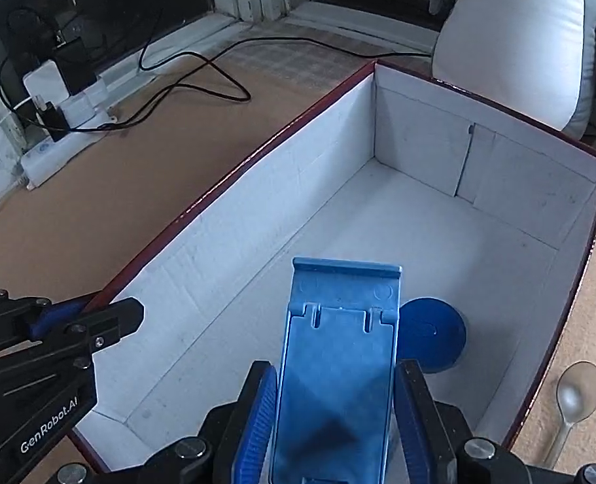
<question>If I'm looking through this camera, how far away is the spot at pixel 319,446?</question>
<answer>Approximately 109 mm.</answer>
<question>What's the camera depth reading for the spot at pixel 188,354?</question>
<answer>Approximately 265 mm.</answer>
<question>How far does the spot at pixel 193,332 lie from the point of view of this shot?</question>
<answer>Approximately 265 mm.</answer>
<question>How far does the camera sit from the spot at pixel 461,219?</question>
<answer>Approximately 311 mm.</answer>
